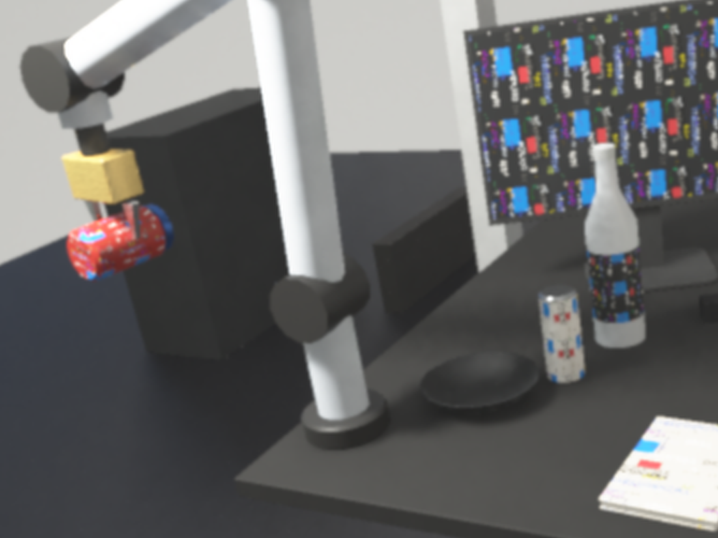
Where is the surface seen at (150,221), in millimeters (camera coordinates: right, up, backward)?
(-301, 69, -1462)

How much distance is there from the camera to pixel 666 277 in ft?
5.350

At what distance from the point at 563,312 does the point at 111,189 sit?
2.120ft

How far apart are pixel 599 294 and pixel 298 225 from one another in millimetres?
485

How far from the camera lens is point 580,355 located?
1.347 meters

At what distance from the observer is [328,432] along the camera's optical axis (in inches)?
50.83

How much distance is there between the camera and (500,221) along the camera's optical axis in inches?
66.46

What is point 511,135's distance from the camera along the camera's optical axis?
1633 mm

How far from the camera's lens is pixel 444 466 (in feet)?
3.977

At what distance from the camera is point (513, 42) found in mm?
1580

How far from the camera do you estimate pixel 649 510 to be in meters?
1.027

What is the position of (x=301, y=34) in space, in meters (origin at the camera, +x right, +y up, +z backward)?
(-0.064, 0.268, -1.139)

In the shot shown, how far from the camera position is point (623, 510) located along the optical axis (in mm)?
1048

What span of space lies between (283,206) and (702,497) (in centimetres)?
60.3

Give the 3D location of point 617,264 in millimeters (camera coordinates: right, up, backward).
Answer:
(376, 7, -1388)
